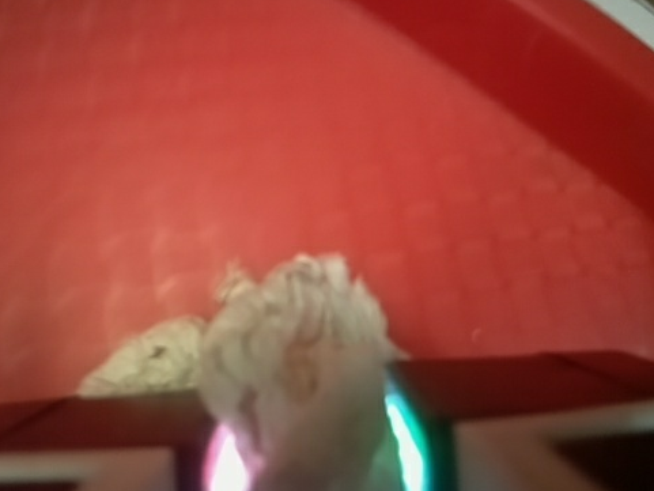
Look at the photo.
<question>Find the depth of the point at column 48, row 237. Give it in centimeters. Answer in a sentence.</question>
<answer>The point at column 48, row 237 sits 7.8 cm from the camera.</answer>
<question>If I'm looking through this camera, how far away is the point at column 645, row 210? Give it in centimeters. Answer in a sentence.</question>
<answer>The estimated depth of the point at column 645, row 210 from the camera is 9.7 cm.</answer>
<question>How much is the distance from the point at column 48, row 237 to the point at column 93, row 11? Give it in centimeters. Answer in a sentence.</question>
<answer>The estimated distance from the point at column 93, row 11 to the point at column 48, row 237 is 4.9 cm.</answer>
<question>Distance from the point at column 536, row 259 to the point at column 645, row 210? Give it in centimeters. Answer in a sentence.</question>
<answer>The Euclidean distance from the point at column 645, row 210 to the point at column 536, row 259 measures 3.0 cm.</answer>
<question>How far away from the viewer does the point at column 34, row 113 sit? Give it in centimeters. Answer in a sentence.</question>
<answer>Seen from the camera, the point at column 34, row 113 lies at a depth of 8.4 cm.</answer>
